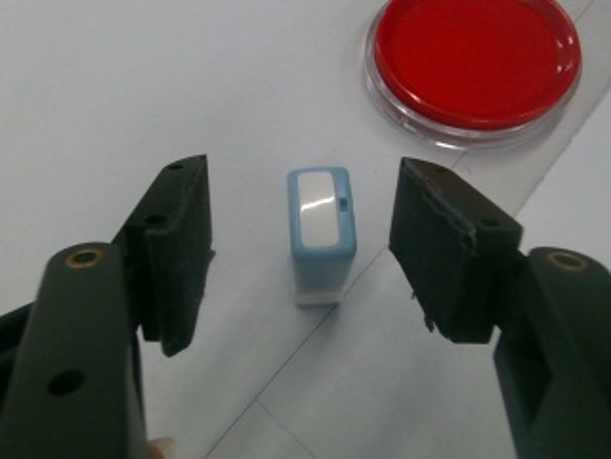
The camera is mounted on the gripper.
(1) Estimate how far from the lens point x=189, y=20 is.
Solution: ~19.0 centimeters.
(2) In terms of depth, which comes first from the camera: point x=344, y=37 or point x=304, y=366?
Solution: Point x=304, y=366.
(3) Point x=359, y=370 nearer to the lens than point x=41, y=69?
Solution: Yes.
(4) Can you measure point x=359, y=370 to point x=266, y=402?
Solution: ~3.2 centimeters.
